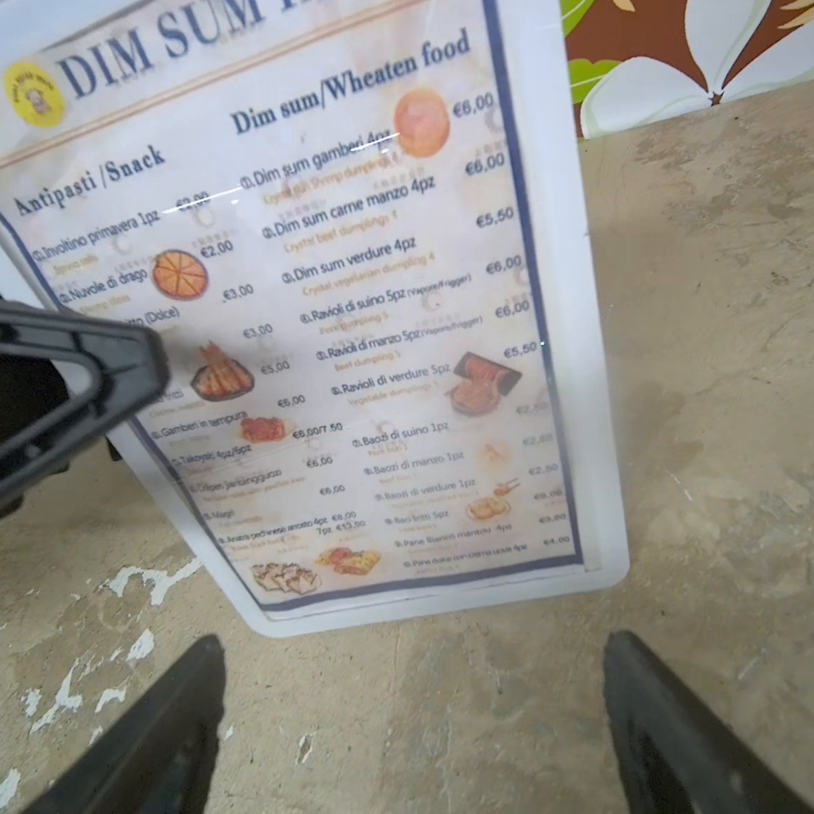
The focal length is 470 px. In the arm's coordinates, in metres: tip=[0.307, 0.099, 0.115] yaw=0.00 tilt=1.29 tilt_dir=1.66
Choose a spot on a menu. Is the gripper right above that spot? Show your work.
Menu: at (243, 172)
Going straight down, the gripper lands at: (510, 772)
Offset right in the image ~ -0.024 m
Offset up in the image ~ 0.091 m
Image right, in the arm's axes = (cos(yaw), sin(yaw)) = (cos(0.00), sin(0.00)) = (1.000, 0.000)
Image up, in the arm's axes = (-sin(yaw), cos(yaw)) = (0.000, 1.000)
Move = offset right * image right + offset up * image up = -0.024 * (1.000, 0.000) + 0.091 * (0.000, 1.000) = (-0.024, 0.091) m
New position = tip + move = (0.307, 0.099) + (-0.024, 0.091) = (0.283, 0.190) m
Length of the move = sqrt((-0.024)**2 + 0.091**2) = 0.094 m
Lined up (within 0.02 m)? 0.094 >= 0.02, so no
